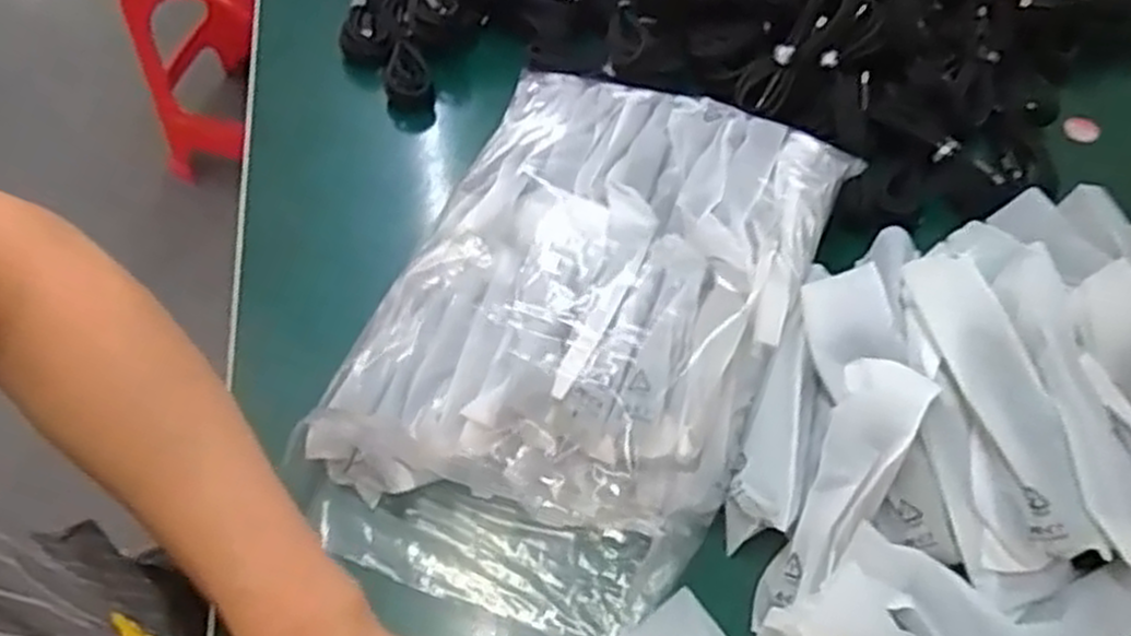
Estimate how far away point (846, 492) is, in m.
0.384
